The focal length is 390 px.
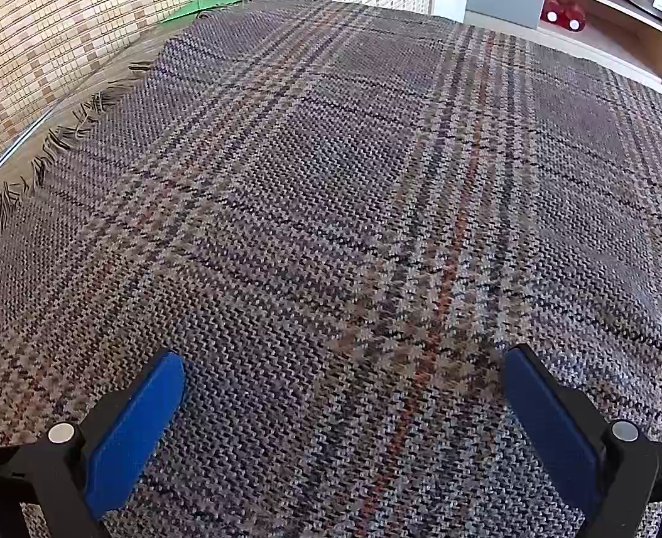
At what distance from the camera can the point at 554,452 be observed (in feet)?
0.251

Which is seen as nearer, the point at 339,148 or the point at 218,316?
the point at 218,316

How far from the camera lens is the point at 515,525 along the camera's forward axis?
9.6cm

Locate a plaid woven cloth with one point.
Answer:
[345, 215]

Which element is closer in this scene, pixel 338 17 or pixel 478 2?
pixel 338 17

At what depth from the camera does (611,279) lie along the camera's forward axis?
141mm

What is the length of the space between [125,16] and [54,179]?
226 millimetres

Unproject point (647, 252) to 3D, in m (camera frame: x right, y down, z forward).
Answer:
(0.158, -0.005, 0.147)

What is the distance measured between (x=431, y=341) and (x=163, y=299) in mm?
105

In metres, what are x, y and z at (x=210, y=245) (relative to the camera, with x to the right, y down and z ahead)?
(-0.051, -0.010, 0.159)

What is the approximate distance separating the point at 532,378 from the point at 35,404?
0.185 metres

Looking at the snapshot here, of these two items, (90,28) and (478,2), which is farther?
(478,2)

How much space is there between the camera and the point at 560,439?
74mm

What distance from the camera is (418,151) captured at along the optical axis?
0.184m

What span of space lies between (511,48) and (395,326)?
256mm

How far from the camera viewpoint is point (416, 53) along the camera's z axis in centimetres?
24.0

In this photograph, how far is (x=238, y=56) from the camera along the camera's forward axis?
24.6cm

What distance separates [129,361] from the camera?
133 millimetres
